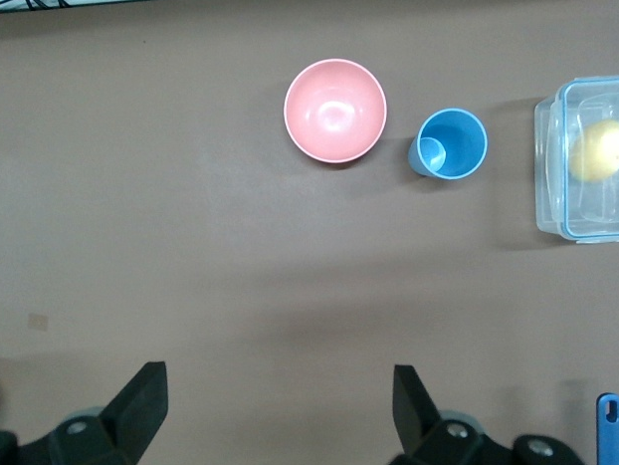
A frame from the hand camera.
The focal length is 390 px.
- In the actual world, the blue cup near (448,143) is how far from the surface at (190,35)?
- 400 millimetres
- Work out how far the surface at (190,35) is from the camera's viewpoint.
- 552 millimetres
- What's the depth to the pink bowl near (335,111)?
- 546 millimetres
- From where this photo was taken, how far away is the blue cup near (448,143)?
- 538 millimetres
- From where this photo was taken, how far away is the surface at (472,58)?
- 548 millimetres
